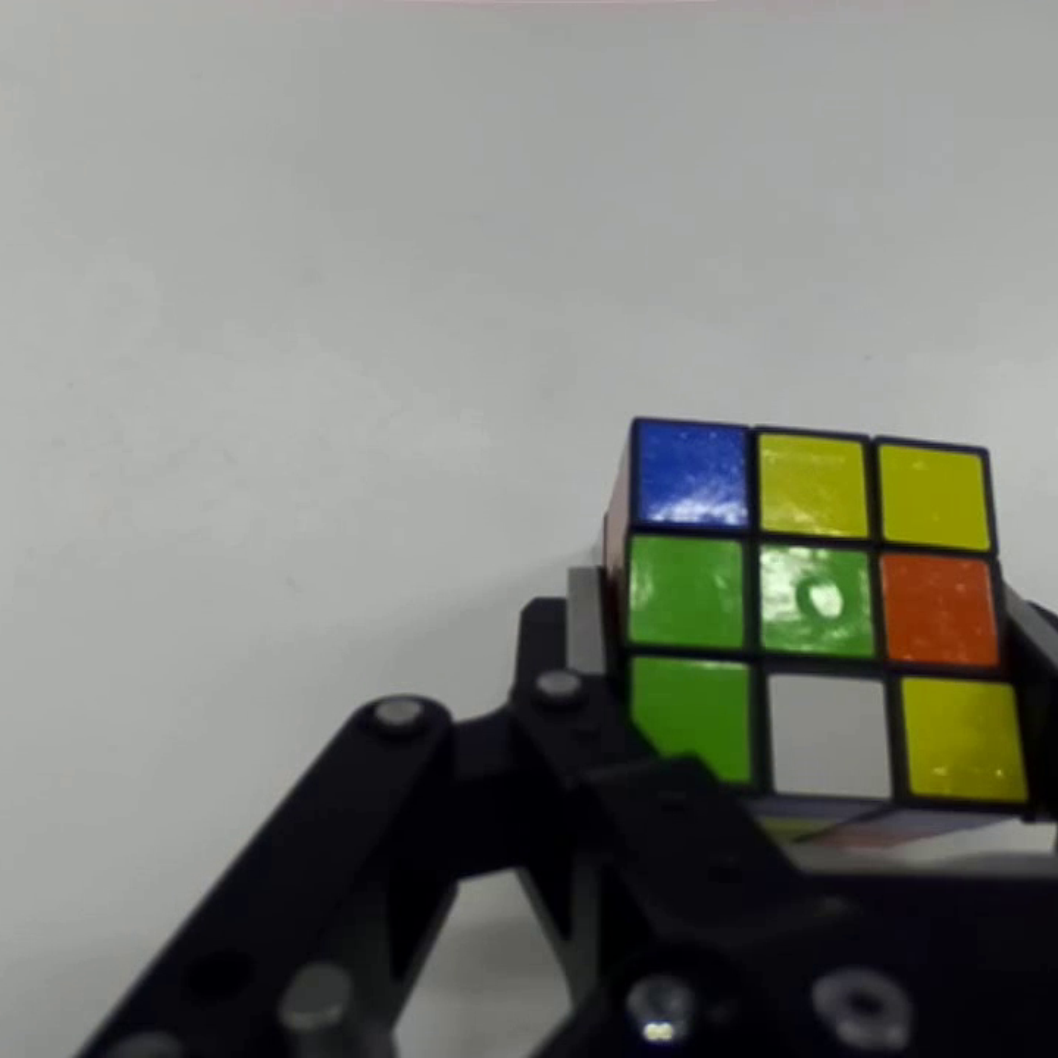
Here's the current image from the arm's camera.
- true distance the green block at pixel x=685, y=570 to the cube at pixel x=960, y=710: 4 cm
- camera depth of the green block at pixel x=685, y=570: 15 cm
